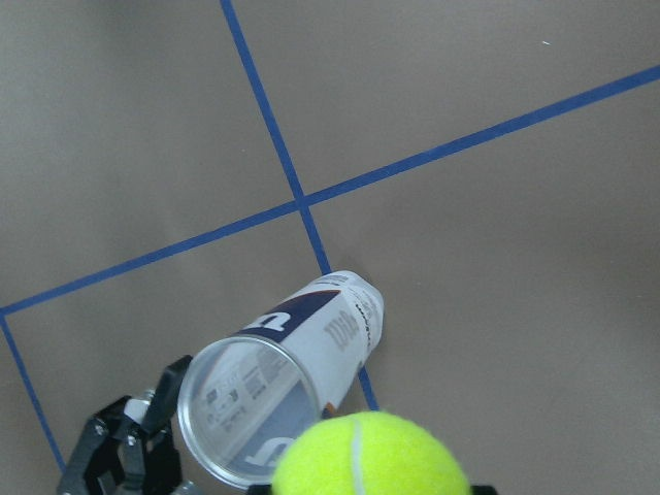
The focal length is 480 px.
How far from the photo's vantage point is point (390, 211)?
0.422 m

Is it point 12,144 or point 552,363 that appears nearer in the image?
point 552,363

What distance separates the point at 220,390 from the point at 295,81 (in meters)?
0.276

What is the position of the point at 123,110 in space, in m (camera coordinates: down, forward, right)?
(-0.134, 0.471, -0.205)

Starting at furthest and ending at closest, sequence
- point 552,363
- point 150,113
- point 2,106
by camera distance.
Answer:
point 2,106 > point 150,113 > point 552,363

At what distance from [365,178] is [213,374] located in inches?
8.81

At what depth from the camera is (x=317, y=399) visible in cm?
26.2

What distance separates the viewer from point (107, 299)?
51.3cm

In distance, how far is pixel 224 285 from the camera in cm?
47.5

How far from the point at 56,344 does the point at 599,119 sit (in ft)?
1.933

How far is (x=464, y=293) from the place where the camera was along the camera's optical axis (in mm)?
417

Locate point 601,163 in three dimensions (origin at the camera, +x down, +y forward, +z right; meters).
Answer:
(-0.065, 0.376, 0.215)

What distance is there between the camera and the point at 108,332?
1.705 ft

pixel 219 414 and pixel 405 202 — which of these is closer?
pixel 219 414

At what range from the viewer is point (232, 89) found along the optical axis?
439 mm

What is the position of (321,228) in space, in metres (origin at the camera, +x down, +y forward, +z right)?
(-0.016, 0.440, -0.008)

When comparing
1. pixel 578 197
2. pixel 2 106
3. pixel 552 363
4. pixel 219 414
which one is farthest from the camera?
pixel 2 106

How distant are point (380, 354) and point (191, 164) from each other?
0.257 metres

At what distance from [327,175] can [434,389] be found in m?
0.219

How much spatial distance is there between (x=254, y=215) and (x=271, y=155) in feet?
0.194

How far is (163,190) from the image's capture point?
1.556ft

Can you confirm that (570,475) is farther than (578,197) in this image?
Yes

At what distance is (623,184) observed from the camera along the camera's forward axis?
0.374 m
